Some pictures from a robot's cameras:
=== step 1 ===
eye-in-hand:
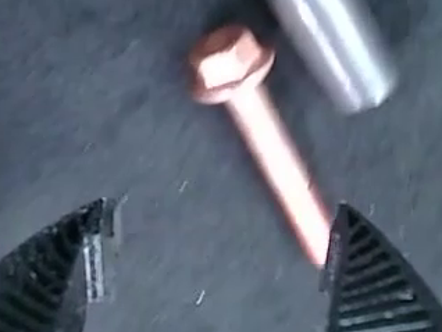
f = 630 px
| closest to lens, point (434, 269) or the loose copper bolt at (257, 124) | loose copper bolt at (257, 124) |
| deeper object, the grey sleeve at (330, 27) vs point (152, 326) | point (152, 326) |
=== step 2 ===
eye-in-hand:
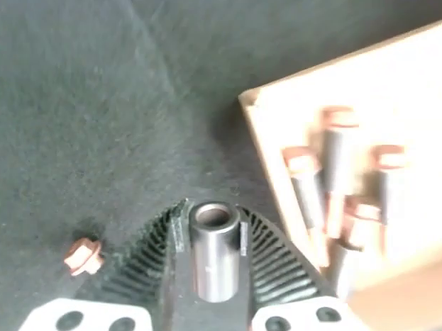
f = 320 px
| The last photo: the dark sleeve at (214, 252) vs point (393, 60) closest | dark sleeve at (214, 252) |
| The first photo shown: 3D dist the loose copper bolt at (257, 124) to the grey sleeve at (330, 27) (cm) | 3.4 |
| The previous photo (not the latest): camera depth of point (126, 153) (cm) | 18.2 |
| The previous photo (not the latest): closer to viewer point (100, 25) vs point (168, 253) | point (100, 25) |
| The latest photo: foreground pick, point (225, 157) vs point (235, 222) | point (235, 222) |
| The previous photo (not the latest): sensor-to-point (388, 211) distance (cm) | 19.7 |
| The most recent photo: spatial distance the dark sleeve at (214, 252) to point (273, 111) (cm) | 9.5 |
